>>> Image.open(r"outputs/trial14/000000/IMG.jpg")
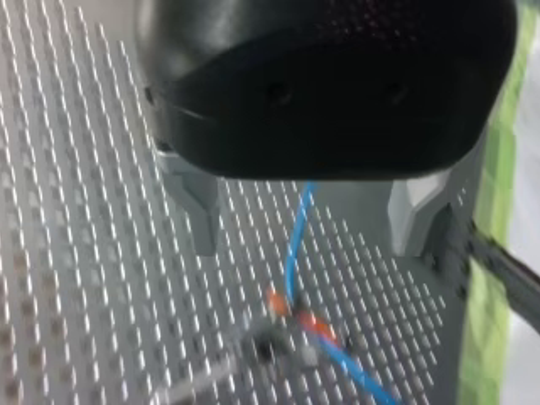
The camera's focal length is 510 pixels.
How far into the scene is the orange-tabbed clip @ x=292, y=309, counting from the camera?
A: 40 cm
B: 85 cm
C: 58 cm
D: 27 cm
A
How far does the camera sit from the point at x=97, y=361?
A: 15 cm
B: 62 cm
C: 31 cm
C
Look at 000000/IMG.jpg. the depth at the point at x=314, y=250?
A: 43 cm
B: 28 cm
A
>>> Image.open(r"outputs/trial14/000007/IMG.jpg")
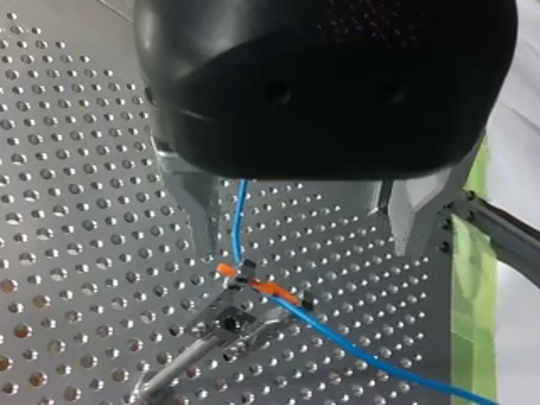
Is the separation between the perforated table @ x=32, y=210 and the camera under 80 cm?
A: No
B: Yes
B
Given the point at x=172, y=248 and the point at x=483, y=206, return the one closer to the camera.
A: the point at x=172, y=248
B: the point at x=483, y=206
A
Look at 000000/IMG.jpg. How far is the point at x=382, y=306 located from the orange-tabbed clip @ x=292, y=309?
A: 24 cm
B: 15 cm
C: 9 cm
C
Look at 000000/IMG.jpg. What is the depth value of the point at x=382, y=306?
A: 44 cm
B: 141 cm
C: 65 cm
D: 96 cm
A
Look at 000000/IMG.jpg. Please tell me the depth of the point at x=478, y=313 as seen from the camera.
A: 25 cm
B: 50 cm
B
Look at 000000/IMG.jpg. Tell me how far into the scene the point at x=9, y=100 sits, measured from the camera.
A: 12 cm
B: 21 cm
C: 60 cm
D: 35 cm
D
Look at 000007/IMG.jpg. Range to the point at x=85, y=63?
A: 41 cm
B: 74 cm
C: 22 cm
A
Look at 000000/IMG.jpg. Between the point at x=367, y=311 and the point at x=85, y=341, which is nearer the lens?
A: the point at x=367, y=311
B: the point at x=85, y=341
B
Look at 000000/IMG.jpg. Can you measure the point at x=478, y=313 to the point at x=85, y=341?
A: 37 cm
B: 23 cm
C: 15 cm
A
